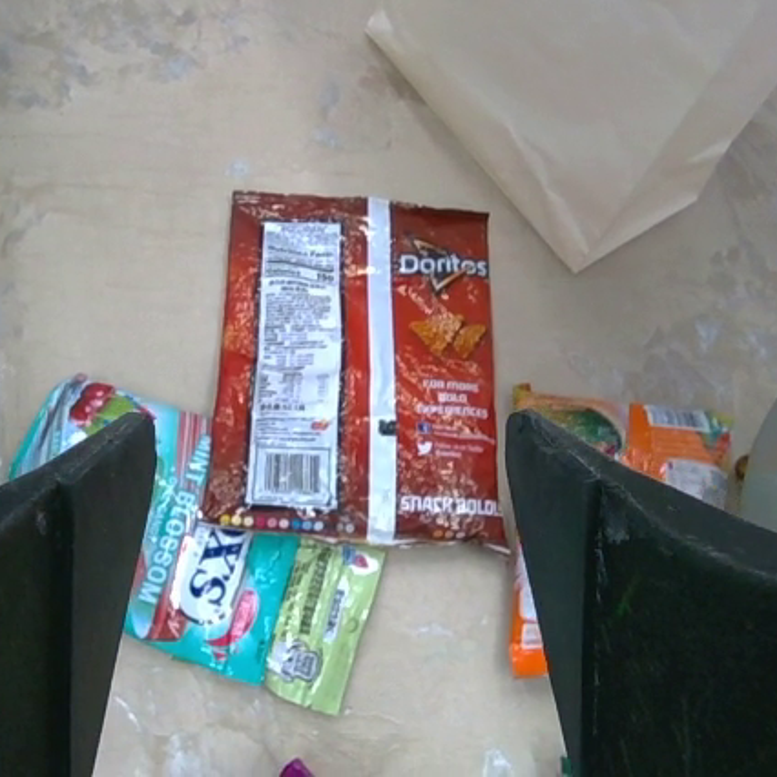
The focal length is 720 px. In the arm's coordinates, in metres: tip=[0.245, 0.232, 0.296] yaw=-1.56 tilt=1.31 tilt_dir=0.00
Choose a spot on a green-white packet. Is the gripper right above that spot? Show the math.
Green-white packet: pixel (329, 595)
Where the gripper would land: (324, 576)
Gap right in the image ≈ 0.002 m
Gap up in the image ≈ -0.010 m
Image right, in the arm's axes = (cos(yaw), sin(yaw)) = (cos(-1.56), sin(-1.56)) = (0.011, -1.000)
Image up, in the arm's axes = (-sin(yaw), cos(yaw)) = (1.000, 0.011)
Move = gap right × image right + gap up × image up = 0.002 × (0.011, -1.000) + (-0.010) × (1.000, 0.011) = (-0.010, -0.002) m
Target = tip + move = (0.245, 0.232) + (-0.010, -0.002) = (0.235, 0.230) m
Length of the move = √((-0.010)² + (-0.002)²) = 0.010 m
Lined up (within 0.02 m)? 0.010 < 0.02, so yes
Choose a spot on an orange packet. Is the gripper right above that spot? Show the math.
Orange packet: pixel (681, 447)
Where the gripper would land: (324, 576)
Gap right in the image ≈ 0.205 m
Gap up in the image ≈ 0.066 m
Image right, in the arm's axes = (cos(yaw), sin(yaw)) = (cos(-1.56), sin(-1.56)) = (0.011, -1.000)
Image up, in the arm's axes = (-sin(yaw), cos(yaw)) = (1.000, 0.011)
Move = gap right × image right + gap up × image up = 0.205 × (0.011, -1.000) + 0.066 × (1.000, 0.011) = (0.068, -0.204) m
Target = tip + move = (0.245, 0.232) + (0.068, -0.204) = (0.313, 0.028) m
Length of the move = √(0.068² + (-0.204)²) = 0.215 m
Lined up (within 0.02 m)? 0.215 ≥ 0.02, so no
